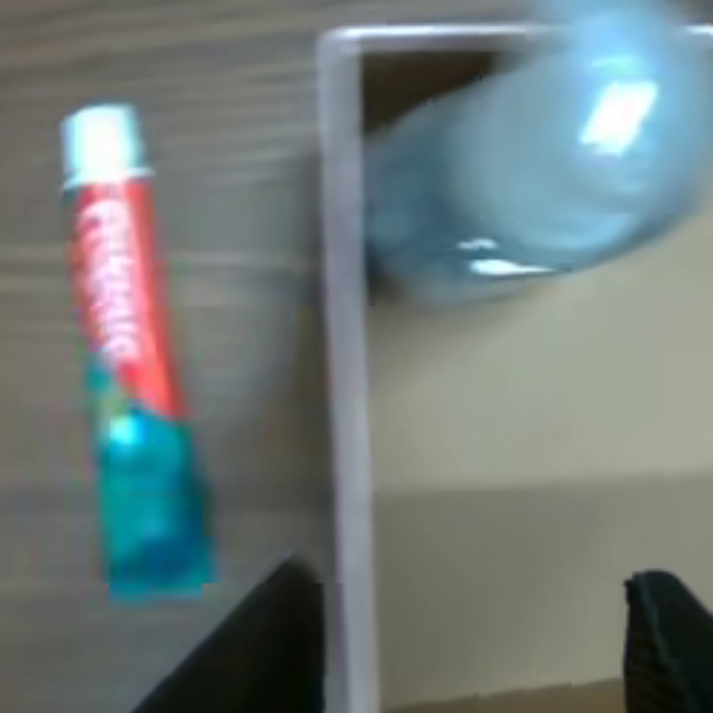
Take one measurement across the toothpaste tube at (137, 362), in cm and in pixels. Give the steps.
Real span ≈ 15.3 cm
Opposite edges: (109, 104), (163, 592)
Span in the image = sqrt((163 - 109)^2 + (592 - 104)^2) = 491 px
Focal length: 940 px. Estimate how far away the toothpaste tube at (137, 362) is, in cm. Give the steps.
Distance = focal length * real span / span in the image = 940 * 15.3 / 491 = 29.3 cm
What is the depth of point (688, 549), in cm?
31.3
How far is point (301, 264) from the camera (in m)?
0.302
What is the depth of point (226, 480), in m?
0.291
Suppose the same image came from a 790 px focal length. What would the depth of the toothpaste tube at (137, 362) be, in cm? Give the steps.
Distance = focal length * real span / span in the image = 790 * 15.3 / 491 = 24.6 cm
